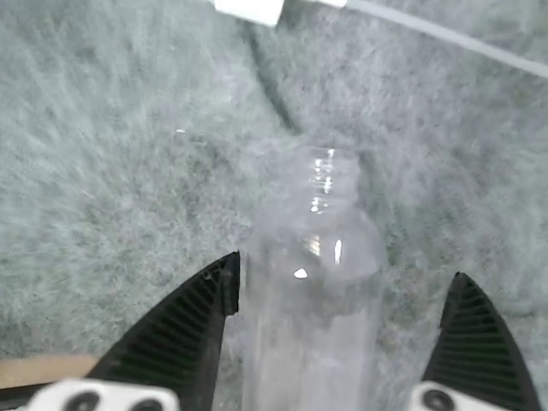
Q: Out of the surface at <479, 190> and the surface at <104, 65>, which is closer in?
A: The surface at <104, 65> is closest.
Q: If you measured from the camera, would the surface at <77, 30> or the surface at <8, 336> be closer?
A: The nearer one is the surface at <77, 30>.
Q: How far does the camera sit from the surface at <182, 296> in millimeters?
A: Close to 106 mm.
Q: what is distance of the surface at <160, 248> to the camera
Give it in millimeters.
A: It's about 134 mm away.
Q: How far away does the surface at <83, 294> sit from the point where this was shot in millimeters?
A: About 137 mm from the camera.
Q: From the surface at <77, 30>, how far is the surface at <104, 65> in millimeters?
A: 12 mm
